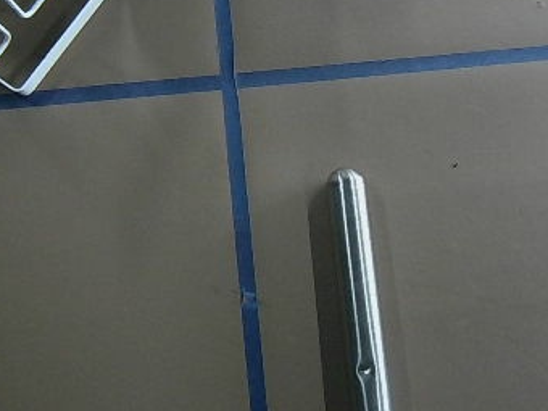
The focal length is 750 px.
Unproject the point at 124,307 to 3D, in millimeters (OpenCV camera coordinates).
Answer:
(-87, 59, 460)

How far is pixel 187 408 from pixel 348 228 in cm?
14.1

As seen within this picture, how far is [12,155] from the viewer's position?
0.47 meters

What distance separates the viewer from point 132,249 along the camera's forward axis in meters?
0.46

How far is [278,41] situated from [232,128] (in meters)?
0.06

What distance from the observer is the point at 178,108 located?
467 mm

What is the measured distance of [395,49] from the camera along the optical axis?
1.530 feet

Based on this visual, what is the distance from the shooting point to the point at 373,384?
0.43m

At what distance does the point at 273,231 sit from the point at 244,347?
0.07 m

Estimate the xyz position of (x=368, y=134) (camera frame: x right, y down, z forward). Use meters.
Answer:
(0.059, -0.044, 0.463)

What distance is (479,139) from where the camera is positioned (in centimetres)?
46.2

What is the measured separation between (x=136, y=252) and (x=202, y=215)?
44mm

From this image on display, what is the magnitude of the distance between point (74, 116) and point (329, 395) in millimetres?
228

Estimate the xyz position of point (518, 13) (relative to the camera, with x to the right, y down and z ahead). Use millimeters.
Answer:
(158, -124, 466)

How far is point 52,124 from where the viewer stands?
0.47 m

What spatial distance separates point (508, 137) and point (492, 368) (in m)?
0.14

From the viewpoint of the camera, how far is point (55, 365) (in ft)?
1.50

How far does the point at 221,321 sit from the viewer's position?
1.503 feet
